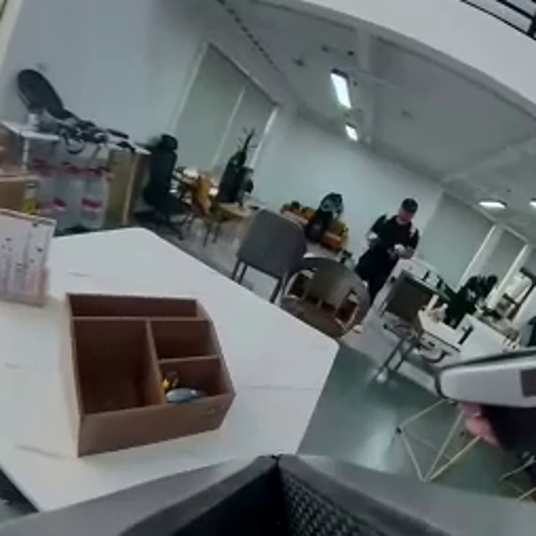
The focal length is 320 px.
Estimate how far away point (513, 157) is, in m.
2.97
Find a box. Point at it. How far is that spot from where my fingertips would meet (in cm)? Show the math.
Where the fingertips would meet: pixel (293, 446), depth ≈ 11.0 cm
Box: pixel (127, 342), depth ≈ 39.0 cm
Ahead = object depth - fingertip depth = 39.0 - 11.0 = 28.0 cm
Right of the fingertips ≈ -19.4 cm
Down from the fingertips ≈ 0.2 cm
Total distance = √(ahead² + right² + down²) = √(28.0² + (-19.4)² + 0.2²) = 34.1 cm
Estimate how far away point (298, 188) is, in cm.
522.3
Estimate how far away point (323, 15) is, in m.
2.04
